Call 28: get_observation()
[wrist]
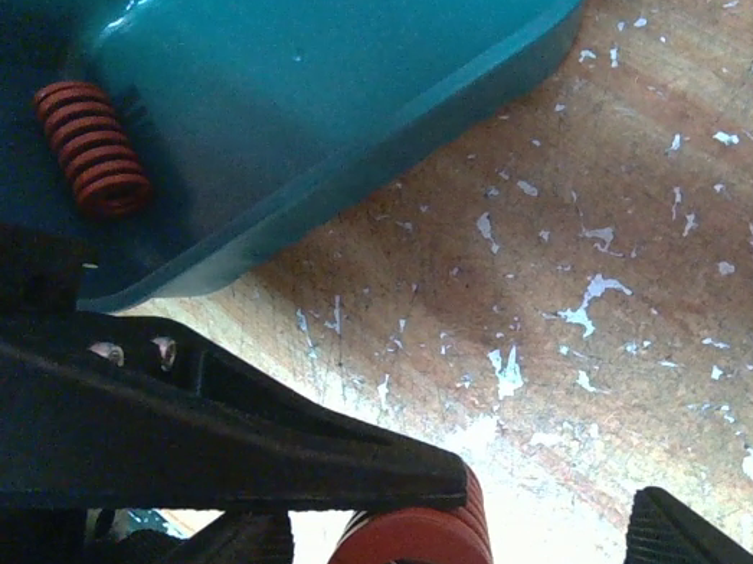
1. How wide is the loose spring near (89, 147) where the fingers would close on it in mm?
29mm
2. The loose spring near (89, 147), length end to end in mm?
58mm
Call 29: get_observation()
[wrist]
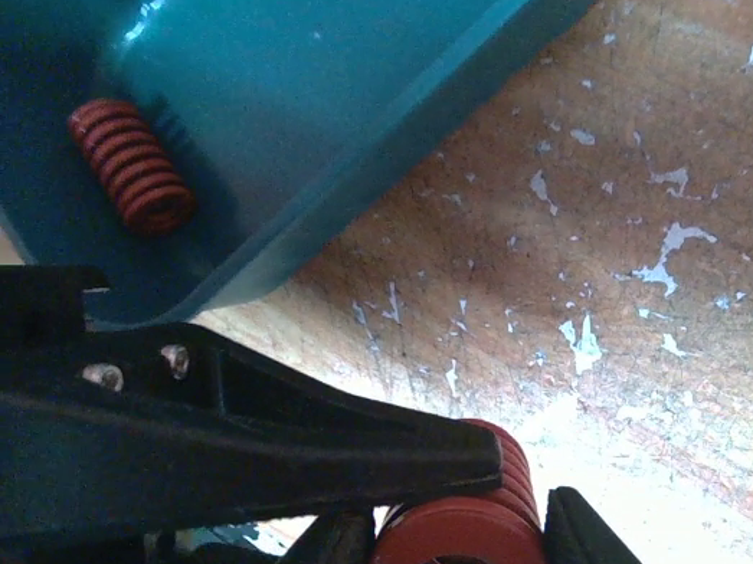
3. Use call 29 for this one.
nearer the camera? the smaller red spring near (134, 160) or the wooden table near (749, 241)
the wooden table
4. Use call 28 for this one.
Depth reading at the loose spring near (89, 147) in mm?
229mm
